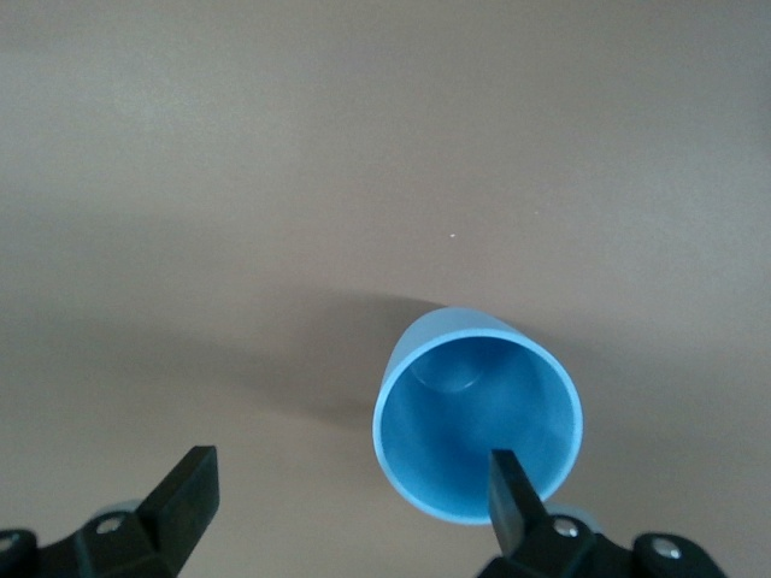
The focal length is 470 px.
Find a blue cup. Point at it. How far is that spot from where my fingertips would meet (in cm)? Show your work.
Where the fingertips would meet: at (357, 460), depth: about 16.4 cm
Blue cup: at (472, 388), depth: about 27.4 cm
Forward = object depth - fingertip depth = 27.4 - 16.4 = 11.0 cm
Right of the fingertips: about 6.0 cm
Down from the fingertips: about -0.2 cm
Total distance = sqrt(forward^2 + right^2 + down^2) = sqrt(11.0^2 + 6.0^2 + (-0.2)^2) = 12.5 cm
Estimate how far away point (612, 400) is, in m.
0.281
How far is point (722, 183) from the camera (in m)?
0.259
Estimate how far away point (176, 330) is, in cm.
27.9
